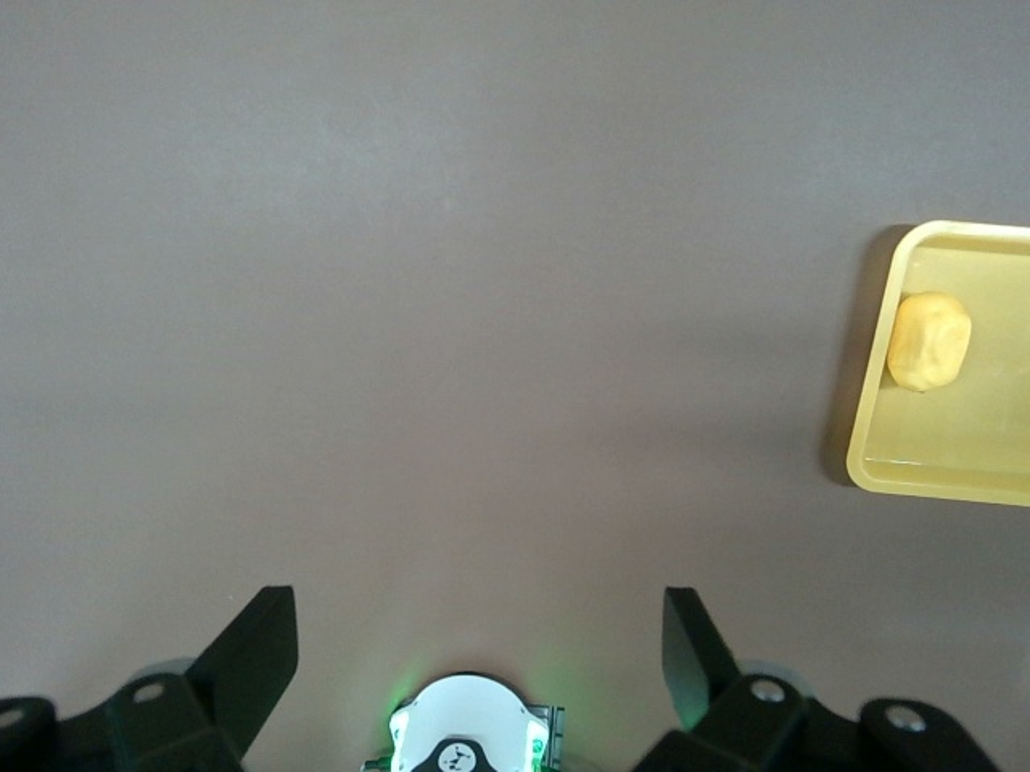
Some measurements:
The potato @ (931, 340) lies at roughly 56.2 centimetres from the camera.
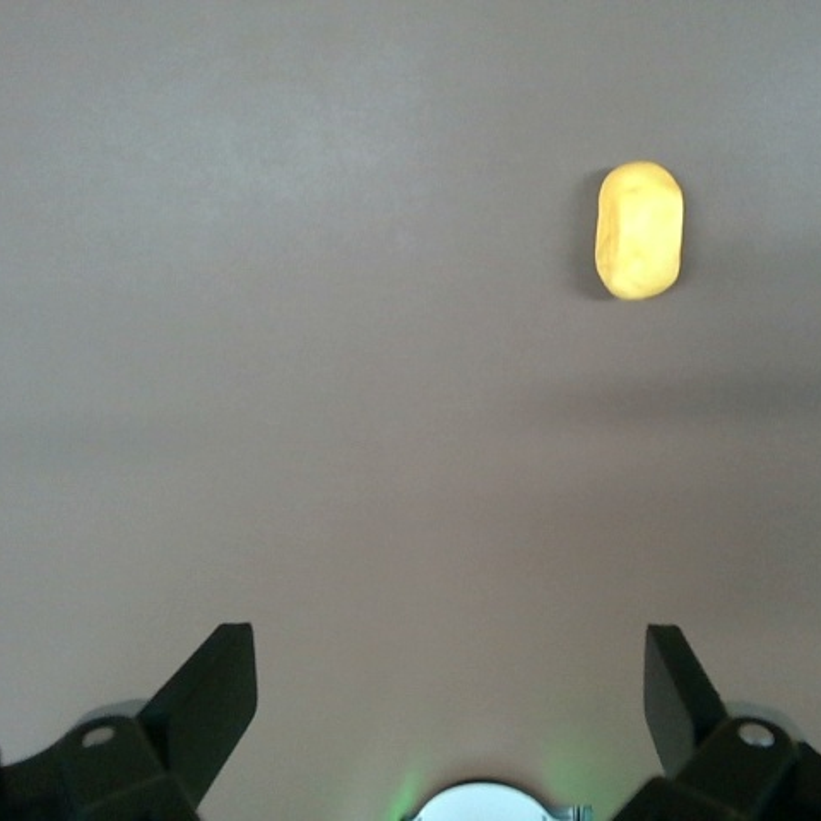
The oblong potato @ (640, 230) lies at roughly 44.0 centimetres from the camera.
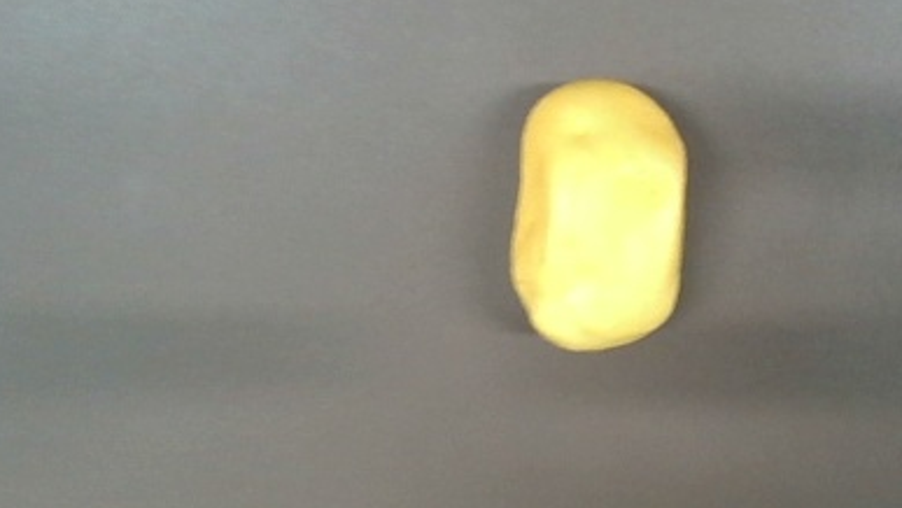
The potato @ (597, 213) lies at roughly 28.3 centimetres from the camera.
